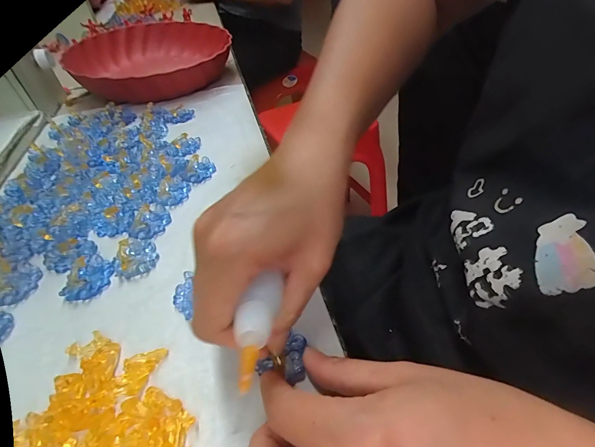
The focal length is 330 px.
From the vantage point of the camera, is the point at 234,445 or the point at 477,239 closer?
the point at 234,445

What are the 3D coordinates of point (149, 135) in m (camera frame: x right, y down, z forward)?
(-0.165, -0.098, 0.369)

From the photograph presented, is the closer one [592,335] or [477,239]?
[592,335]

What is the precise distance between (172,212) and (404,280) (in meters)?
0.22

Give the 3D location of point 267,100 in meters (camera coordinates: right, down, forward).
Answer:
(-0.110, -0.450, 1.208)

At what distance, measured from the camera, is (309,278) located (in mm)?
156

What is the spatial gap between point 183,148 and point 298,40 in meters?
0.97

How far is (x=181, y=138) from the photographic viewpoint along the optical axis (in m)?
0.36

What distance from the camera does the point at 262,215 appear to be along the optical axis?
141 mm

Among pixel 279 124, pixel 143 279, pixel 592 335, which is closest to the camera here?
pixel 592 335

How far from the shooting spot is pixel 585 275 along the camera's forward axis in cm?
13.1

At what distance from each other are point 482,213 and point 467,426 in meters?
0.13

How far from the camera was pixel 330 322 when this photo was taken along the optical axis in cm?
19.7

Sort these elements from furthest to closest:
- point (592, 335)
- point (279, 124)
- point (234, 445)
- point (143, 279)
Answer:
point (279, 124) > point (143, 279) > point (234, 445) > point (592, 335)

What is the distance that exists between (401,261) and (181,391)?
0.23m

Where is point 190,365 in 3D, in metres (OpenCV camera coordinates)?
(-0.060, 0.079, 0.185)

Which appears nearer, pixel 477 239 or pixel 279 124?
pixel 477 239

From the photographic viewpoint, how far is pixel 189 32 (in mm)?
551

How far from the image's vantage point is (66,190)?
0.29 metres

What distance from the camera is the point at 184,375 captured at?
181mm

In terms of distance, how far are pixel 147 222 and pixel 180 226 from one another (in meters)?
0.03

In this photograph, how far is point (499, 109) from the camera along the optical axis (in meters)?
0.20

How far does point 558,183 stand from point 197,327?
0.18m
